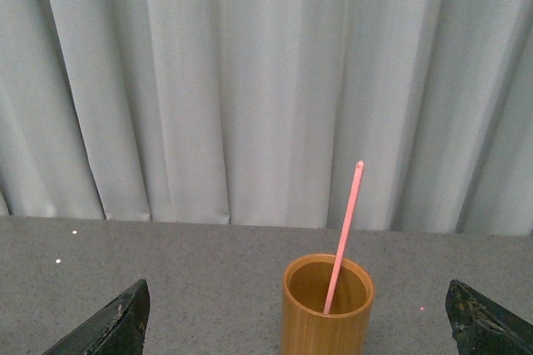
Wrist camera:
Are the gripper fingertips closer than 20 inches to the orange-brown holder at pixel column 326, row 340? Answer yes or no.

yes

